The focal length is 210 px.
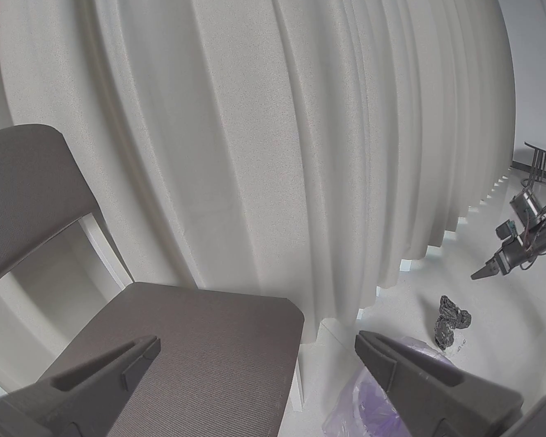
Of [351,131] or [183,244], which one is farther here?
[351,131]

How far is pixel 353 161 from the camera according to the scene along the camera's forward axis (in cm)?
44.7

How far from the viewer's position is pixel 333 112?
1.378 feet

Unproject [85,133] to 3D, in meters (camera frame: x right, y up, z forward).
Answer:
(-0.315, 0.153, 0.271)

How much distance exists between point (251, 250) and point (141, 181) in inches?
11.30

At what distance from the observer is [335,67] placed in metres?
0.370

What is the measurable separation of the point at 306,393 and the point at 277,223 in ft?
1.652

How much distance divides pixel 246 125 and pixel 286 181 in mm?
132

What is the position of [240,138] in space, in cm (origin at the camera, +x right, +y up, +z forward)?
(-6.1, 15.5, 39.8)

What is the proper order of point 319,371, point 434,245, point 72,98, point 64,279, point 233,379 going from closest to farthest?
point 233,379, point 72,98, point 64,279, point 319,371, point 434,245

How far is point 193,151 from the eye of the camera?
1.105ft

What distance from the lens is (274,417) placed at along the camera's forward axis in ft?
0.528

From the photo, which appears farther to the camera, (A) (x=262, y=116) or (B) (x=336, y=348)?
(B) (x=336, y=348)

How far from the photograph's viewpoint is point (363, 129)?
43.2cm

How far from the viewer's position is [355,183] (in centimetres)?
46.9

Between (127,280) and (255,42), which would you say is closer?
(255,42)

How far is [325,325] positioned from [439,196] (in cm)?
70.1

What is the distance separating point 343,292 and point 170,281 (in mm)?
484

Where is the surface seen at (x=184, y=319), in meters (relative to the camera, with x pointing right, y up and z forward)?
(-0.135, -0.155, 0.290)

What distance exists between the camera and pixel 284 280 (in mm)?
527

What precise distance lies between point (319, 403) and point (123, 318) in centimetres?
55.2

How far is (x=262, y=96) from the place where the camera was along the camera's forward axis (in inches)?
13.99

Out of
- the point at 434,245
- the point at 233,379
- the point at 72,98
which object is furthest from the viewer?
the point at 434,245
